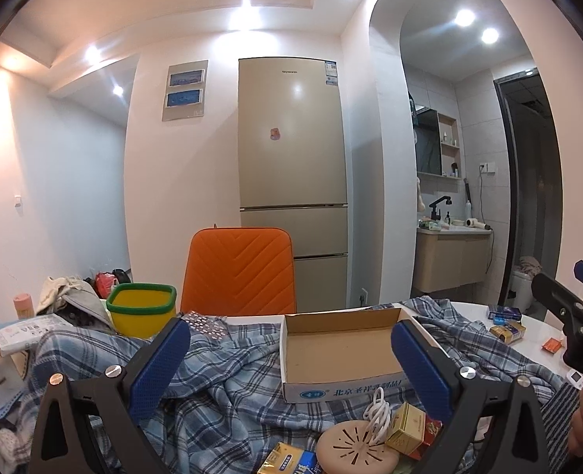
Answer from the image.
Prompt: am i right that point (329, 417) is further from camera than point (338, 99)
Response: No

Prompt: Range to point (165, 119)?
Response: 141.5 centimetres

Prompt: At what distance from the camera does point (206, 343) appear?
Response: 35.6 centimetres

